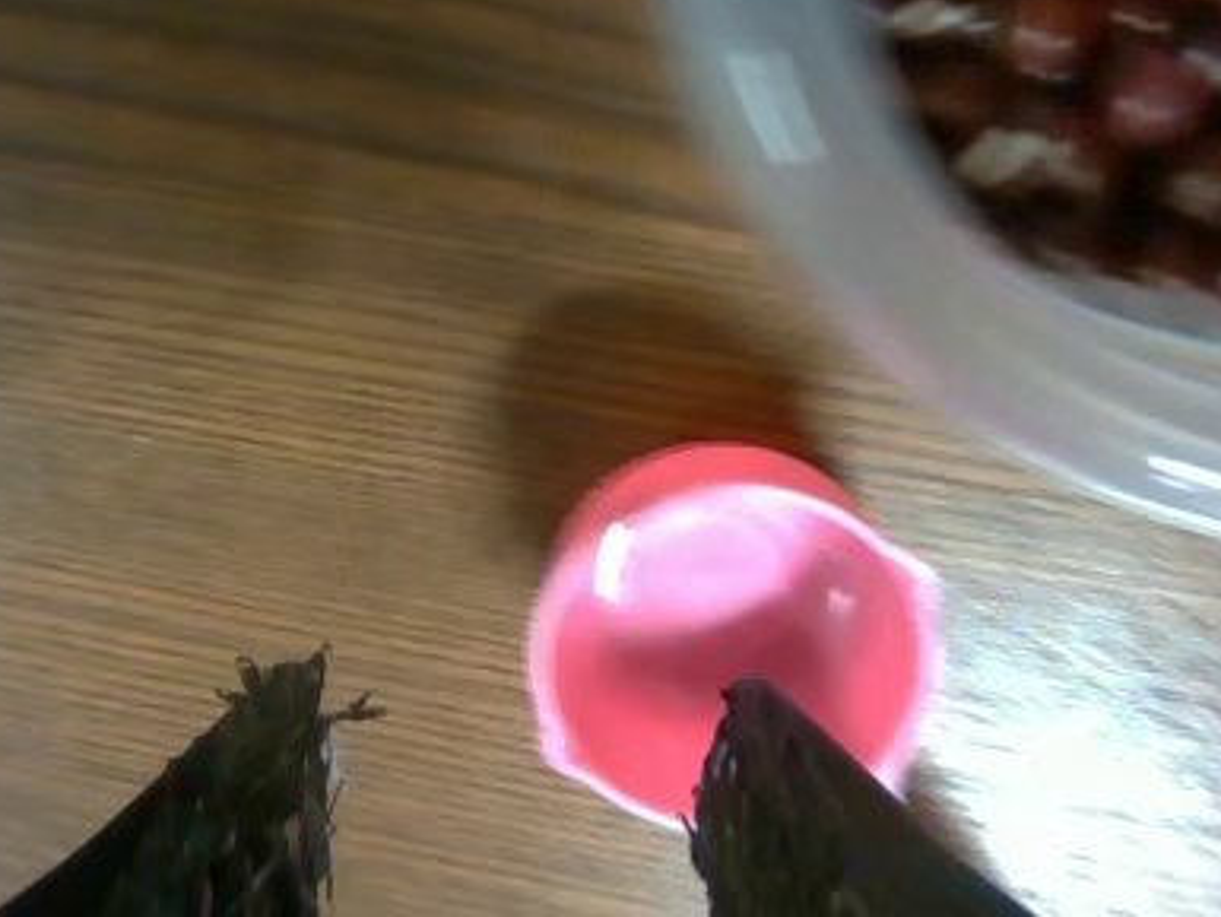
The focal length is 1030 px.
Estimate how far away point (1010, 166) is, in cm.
7.5
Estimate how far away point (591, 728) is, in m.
0.132
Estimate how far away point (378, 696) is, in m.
0.152
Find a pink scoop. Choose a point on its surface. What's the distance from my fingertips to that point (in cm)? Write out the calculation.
Where the fingertips would meet: pixel (528, 722), depth ≈ 9.5 cm
Pink scoop: pixel (724, 579), depth ≈ 13.6 cm
Ahead = object depth - fingertip depth = 13.6 - 9.5 = 4.1 cm
Right of the fingertips ≈ 2.6 cm
Down from the fingertips ≈ -0.4 cm
Total distance = √(ahead² + right² + down²) = √(4.1² + 2.6² + (-0.4)²) = 4.9 cm
